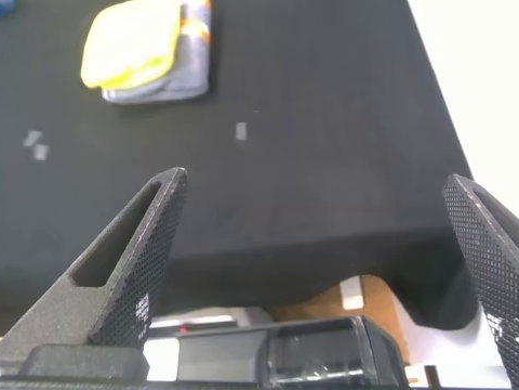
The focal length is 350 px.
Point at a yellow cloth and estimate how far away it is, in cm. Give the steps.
Position in the image: (134, 28)
Endpoints: (85, 44), (175, 44)
Span in the image = 175 − 85 = 90 px
Physical span ≈ 13.6 cm
Depth = focal length × physical span / span in the image = 350 × 13.6 / 90 = 52.9 cm
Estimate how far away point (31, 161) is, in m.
0.534
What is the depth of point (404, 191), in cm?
43.5
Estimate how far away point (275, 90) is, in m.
0.535
